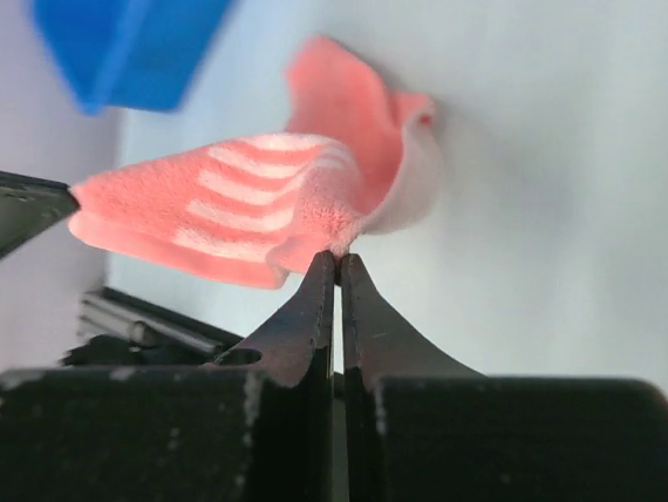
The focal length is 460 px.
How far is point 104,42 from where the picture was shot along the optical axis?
735mm

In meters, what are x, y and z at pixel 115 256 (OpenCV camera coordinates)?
(-0.384, 0.008, 0.794)

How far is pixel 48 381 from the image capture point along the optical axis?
0.039m

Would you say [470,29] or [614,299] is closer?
[614,299]

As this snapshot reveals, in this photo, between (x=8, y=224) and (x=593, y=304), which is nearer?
(x=8, y=224)

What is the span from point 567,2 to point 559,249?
22.1cm

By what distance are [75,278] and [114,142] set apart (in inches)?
10.05

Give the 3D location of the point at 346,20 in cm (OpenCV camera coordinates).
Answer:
(1.4, -27.8, 54.9)

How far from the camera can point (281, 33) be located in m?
0.581

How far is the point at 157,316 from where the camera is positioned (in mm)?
672

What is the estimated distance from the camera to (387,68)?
50.3cm

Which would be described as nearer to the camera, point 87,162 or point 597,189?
point 597,189

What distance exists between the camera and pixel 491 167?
0.418 meters

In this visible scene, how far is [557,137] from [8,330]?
0.814 metres

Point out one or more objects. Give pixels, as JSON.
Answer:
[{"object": "towel", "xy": [265, 201]}]

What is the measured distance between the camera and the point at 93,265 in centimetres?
81.3

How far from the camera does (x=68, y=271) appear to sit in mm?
781

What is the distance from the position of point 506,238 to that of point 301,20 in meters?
0.380
